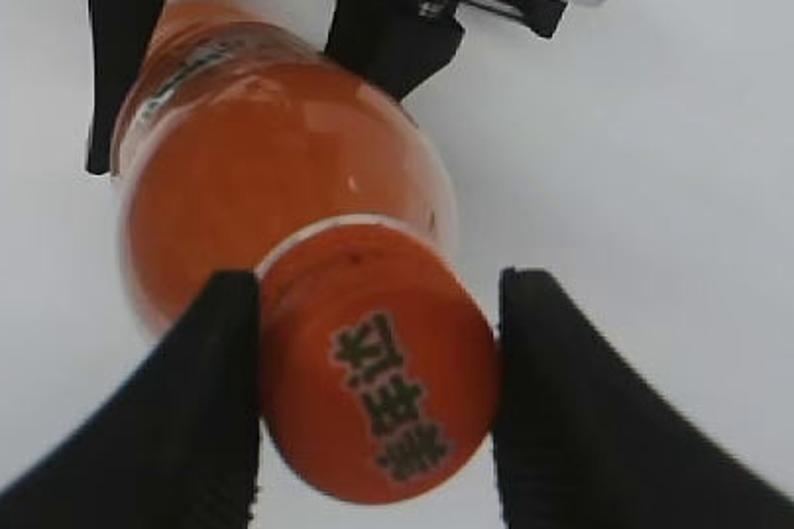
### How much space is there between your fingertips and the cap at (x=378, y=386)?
9 mm

